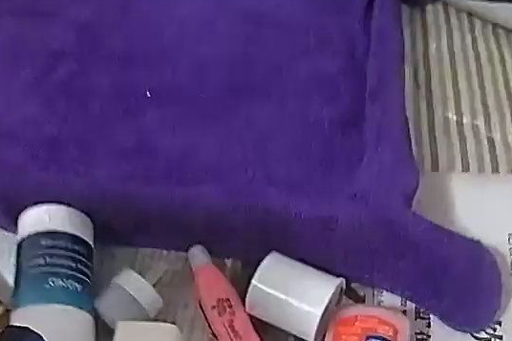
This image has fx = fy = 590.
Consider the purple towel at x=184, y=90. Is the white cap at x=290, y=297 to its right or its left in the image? right
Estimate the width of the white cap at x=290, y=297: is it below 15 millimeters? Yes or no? no
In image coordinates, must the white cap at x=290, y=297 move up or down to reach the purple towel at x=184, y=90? up
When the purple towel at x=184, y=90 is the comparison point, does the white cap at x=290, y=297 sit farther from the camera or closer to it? closer
